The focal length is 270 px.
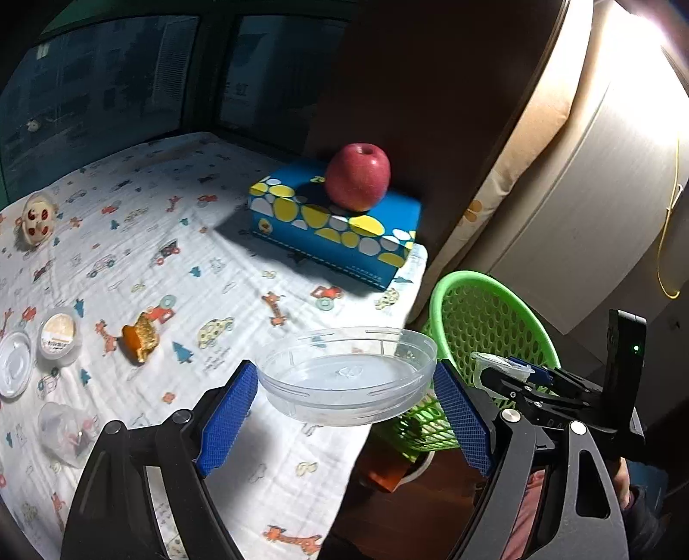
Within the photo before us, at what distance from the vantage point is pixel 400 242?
0.305 metres

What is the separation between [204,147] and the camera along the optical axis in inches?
21.48

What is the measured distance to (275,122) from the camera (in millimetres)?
730

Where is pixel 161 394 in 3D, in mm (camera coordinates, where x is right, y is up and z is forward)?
(-175, -97, 197)

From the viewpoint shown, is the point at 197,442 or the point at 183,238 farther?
the point at 183,238

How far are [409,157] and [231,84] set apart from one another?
0.813 m

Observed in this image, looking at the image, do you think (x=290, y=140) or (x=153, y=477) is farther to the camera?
(x=290, y=140)

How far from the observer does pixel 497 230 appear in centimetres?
70.8

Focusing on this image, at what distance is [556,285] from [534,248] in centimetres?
13.8

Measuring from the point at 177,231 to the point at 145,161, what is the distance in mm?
314

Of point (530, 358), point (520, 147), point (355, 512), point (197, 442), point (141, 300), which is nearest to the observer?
point (197, 442)

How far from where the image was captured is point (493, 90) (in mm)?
252

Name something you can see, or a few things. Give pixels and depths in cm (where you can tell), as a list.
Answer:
- clear round plastic container (347, 377)
- clear cup (65, 431)
- round toy (38, 218)
- orange crumpled wrapper (140, 338): 20.5 cm
- green mesh basket (482, 315)
- white lid (13, 368)

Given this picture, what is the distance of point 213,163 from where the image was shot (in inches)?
19.67

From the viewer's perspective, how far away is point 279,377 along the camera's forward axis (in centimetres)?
13.7

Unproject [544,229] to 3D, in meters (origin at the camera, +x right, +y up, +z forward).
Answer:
(0.504, 0.159, 0.513)

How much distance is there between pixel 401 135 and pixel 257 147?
423mm

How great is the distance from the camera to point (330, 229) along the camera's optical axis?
0.316m
